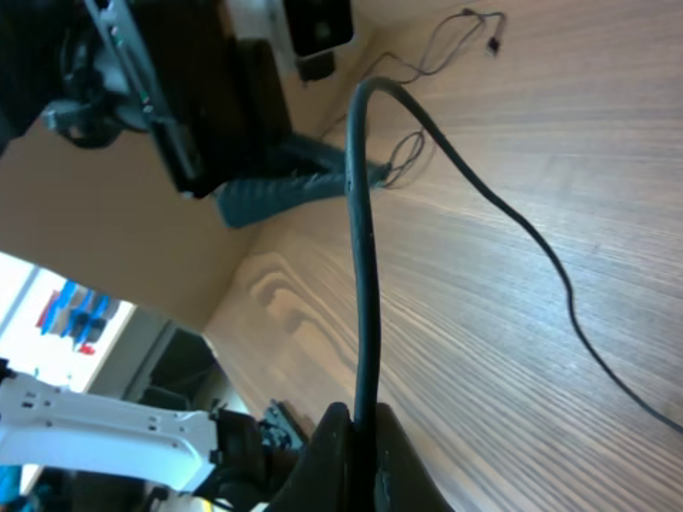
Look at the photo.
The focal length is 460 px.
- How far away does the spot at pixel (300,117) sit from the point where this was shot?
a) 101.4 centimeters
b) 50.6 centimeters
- a
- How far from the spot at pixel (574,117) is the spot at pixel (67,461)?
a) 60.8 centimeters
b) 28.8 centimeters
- a
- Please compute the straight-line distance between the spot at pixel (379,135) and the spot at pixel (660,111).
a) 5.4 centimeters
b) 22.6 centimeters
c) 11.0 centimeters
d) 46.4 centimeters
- d
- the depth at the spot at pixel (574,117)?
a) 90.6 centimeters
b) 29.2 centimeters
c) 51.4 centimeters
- c
